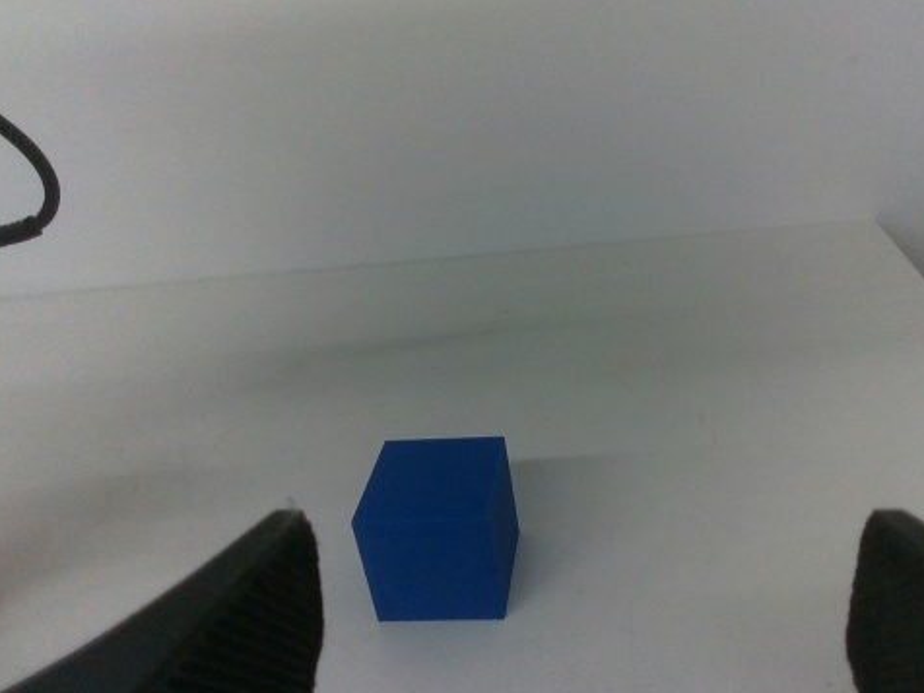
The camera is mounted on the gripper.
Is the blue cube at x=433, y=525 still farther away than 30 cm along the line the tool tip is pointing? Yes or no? No.
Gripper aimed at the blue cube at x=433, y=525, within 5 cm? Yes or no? No.
